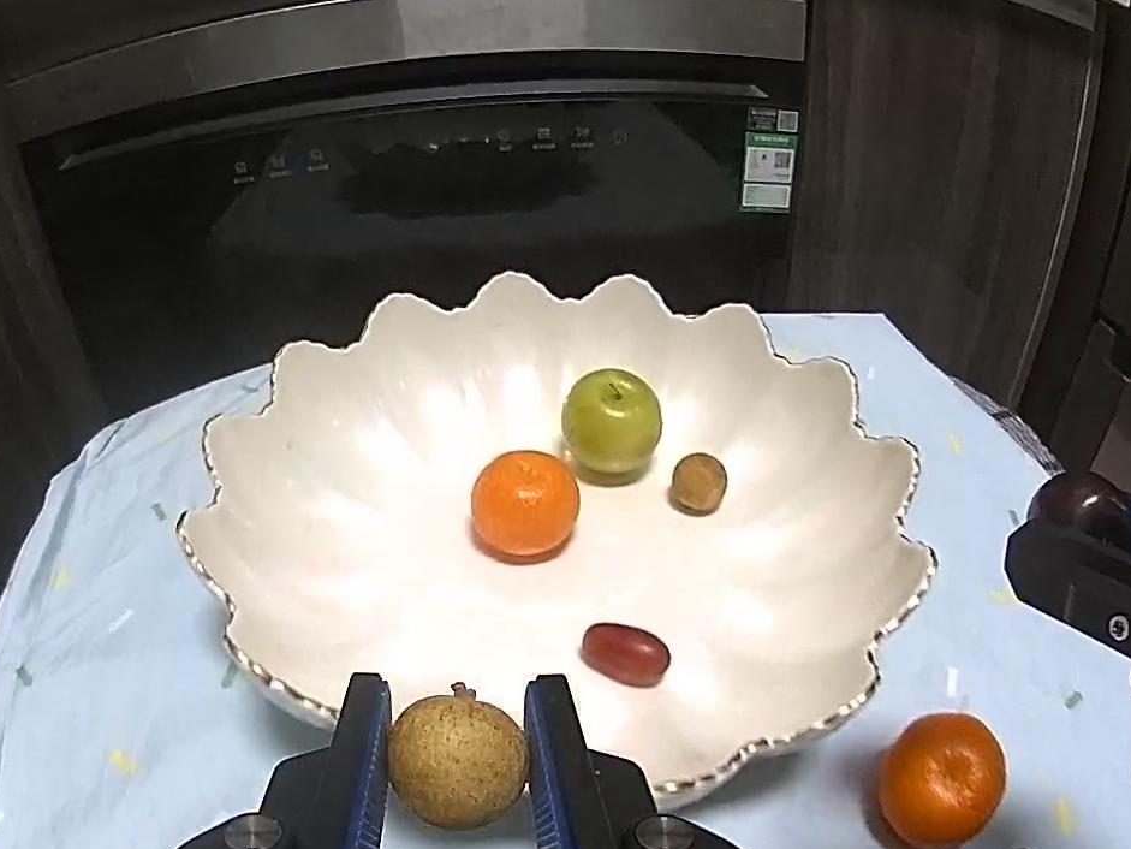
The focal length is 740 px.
Set the gripper width for the speckled tan fruit located at <454, 752>: how wide is it, in cm?
=> 2.1 centimeters
is the green apple thinner than 10 centimeters across
=> yes
So how far away from us is the red oblong fruit located at <629, 654> in this picture, in cm?
=> 25.6 centimeters
I'm wondering how far the speckled tan fruit located at <454, 752> is from the red oblong fruit located at <629, 654>. Use cm.
=> 16.8 centimeters
